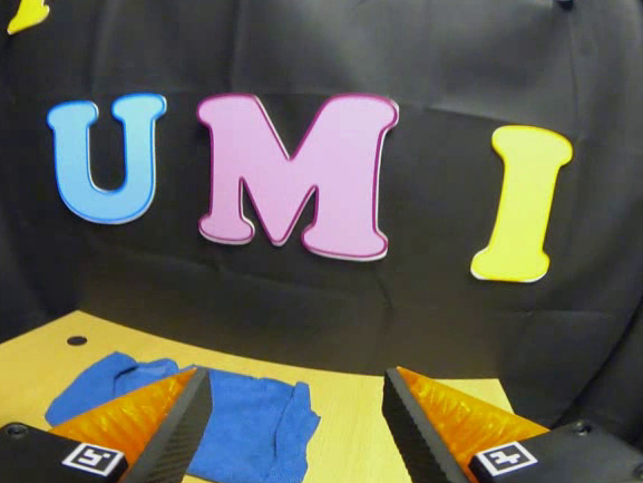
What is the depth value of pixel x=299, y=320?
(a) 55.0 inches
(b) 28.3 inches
b
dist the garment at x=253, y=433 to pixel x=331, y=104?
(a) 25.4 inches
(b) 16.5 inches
a
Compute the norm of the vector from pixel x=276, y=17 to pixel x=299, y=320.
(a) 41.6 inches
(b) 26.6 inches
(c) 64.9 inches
b
